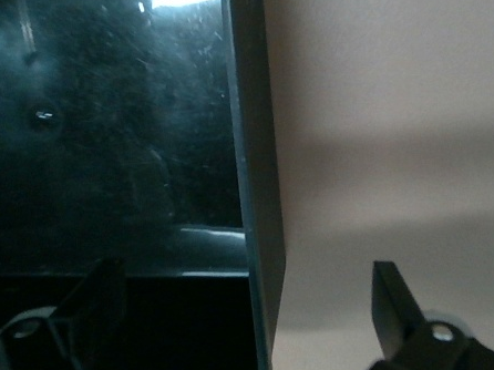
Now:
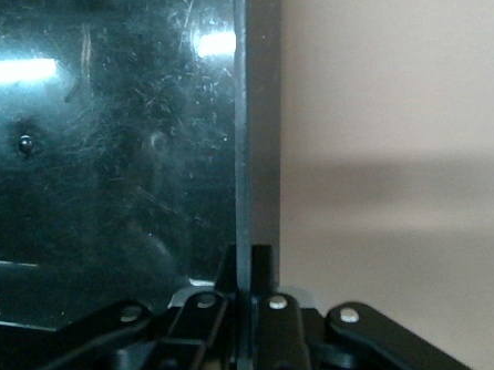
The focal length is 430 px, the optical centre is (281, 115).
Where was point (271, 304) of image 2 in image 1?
on the gripper
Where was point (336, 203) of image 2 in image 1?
out of view
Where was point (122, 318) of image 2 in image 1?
on the gripper
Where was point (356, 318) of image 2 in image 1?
on the gripper
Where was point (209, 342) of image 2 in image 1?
on the gripper
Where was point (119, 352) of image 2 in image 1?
on the gripper
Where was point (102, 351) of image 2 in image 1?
on the gripper
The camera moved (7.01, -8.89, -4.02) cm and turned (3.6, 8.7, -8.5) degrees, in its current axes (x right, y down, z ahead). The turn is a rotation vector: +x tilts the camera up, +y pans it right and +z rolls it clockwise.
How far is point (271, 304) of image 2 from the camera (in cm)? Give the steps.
Same point in image 1: it moves with the camera, so can't triangulate
Depth by eye ≈ 11.7 cm
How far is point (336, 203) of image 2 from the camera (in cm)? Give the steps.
Same point in image 1: out of view, so can't triangulate
Depth by eye ≈ 29.2 cm
